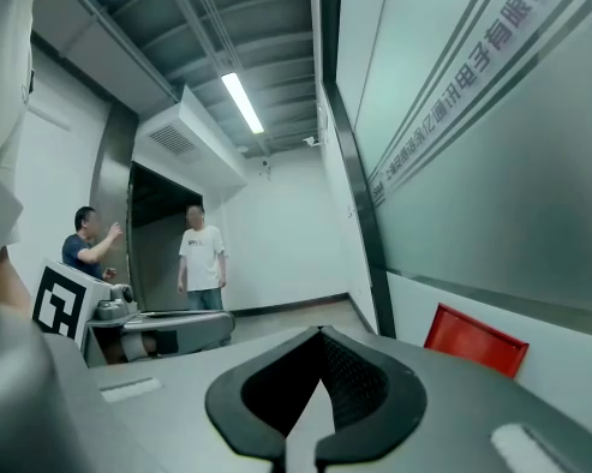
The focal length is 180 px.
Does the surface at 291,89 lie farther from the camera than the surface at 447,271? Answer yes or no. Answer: yes
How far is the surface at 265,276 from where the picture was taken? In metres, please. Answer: 3.58 meters
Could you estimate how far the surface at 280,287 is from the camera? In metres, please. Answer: 3.52 meters
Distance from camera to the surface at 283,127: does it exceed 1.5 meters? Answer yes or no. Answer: yes
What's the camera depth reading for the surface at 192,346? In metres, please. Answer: 0.13 meters
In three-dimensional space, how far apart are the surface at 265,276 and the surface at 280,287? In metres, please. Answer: 0.36 meters
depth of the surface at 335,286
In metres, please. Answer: 3.35 meters
